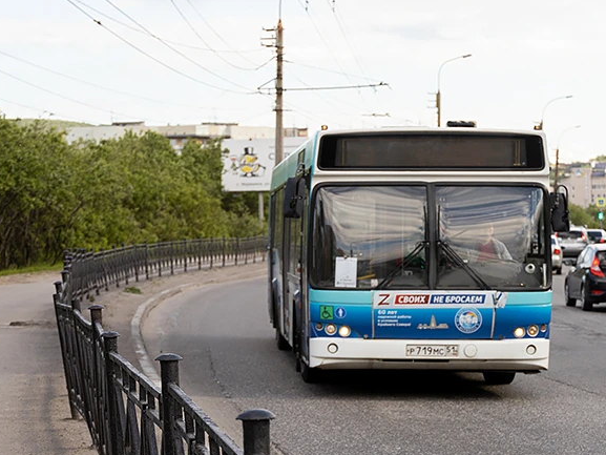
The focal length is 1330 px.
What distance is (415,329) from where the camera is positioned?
44.4 ft

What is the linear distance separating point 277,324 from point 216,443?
15.3 metres

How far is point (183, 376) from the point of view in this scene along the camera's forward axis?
633 inches

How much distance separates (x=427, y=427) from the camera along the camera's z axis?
38.1 ft

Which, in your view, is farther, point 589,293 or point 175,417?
point 589,293

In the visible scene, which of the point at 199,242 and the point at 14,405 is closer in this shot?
the point at 14,405

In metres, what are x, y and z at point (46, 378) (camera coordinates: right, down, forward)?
(-2.93, 1.73, 15.35)

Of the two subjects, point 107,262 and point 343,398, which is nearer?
point 343,398

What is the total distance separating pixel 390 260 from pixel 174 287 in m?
27.5

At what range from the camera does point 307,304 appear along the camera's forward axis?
13844 mm

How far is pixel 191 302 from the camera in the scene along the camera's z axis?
3486cm

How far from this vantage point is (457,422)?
39.0ft

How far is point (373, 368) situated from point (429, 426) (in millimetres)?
2106

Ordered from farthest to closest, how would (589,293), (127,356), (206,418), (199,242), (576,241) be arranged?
(576,241) > (199,242) > (589,293) > (127,356) > (206,418)

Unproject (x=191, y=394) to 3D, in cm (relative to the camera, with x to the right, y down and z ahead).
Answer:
(-117, 175, 1399)

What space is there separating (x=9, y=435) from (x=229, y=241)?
47011 mm

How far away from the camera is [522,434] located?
36.3 ft

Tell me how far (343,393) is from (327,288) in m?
1.33

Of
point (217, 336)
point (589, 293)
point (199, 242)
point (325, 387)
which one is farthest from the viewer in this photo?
point (199, 242)

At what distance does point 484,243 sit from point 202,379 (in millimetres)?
3994

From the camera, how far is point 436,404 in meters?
13.3

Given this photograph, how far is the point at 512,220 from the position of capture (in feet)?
44.6

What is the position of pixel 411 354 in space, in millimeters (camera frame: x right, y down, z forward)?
(1106, 1300, 13542)
